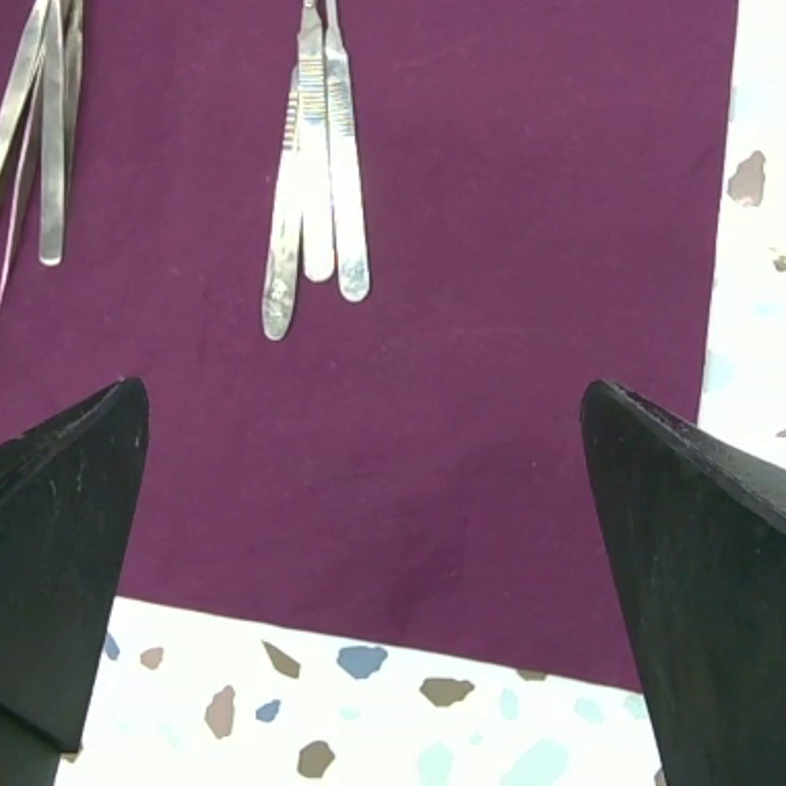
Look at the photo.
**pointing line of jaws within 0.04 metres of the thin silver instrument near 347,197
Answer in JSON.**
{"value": false}

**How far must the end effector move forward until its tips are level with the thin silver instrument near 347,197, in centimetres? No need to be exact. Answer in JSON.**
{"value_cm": 14}

